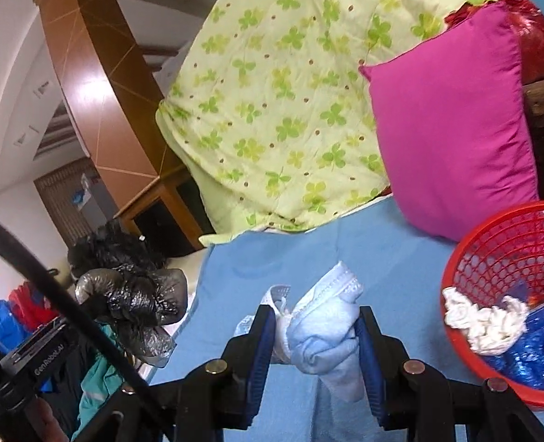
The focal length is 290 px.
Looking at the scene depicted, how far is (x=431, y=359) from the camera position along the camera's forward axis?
0.952 ft

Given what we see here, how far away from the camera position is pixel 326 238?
0.790 metres

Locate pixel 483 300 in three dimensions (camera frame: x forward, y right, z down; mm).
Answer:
(254, 245, 92)

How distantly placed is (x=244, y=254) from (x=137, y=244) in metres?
0.626

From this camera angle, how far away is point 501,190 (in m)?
0.283

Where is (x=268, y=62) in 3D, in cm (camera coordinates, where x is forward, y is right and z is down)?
(105.8, -3.2, -66.3)

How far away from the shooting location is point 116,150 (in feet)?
4.017

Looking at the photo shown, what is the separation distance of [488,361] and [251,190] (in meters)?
1.029

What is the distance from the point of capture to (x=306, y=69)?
101.8 cm

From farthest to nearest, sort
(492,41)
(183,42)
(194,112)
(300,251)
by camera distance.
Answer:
(183,42), (194,112), (300,251), (492,41)

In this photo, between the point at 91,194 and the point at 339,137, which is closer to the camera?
the point at 339,137

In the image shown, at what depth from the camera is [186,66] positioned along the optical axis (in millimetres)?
1197

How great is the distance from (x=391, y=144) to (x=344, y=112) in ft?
1.954

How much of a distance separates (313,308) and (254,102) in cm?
116.4

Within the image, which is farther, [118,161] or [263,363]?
[118,161]

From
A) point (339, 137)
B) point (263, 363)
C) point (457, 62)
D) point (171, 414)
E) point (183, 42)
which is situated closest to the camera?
point (171, 414)

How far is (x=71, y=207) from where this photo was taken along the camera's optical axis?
12.543 feet

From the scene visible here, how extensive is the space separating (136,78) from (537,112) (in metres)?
1.609

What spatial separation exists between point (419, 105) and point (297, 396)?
1.578 ft

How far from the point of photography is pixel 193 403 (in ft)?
0.207

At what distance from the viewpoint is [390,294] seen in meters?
0.439

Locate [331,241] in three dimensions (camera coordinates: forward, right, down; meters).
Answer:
(0.760, 0.160, 0.055)
